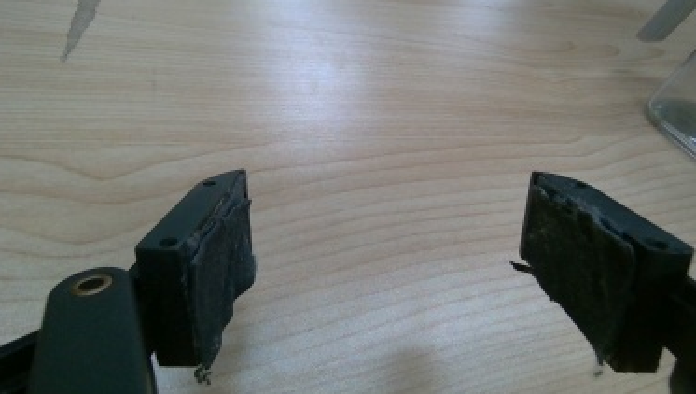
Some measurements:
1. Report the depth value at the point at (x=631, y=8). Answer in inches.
The depth of the point at (x=631, y=8) is 14.5 inches.
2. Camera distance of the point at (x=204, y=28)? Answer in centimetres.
The point at (x=204, y=28) has a depth from the camera of 20.0 centimetres.
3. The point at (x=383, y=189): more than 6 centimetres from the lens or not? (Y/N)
Y.
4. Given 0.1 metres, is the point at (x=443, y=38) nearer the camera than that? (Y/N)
N.
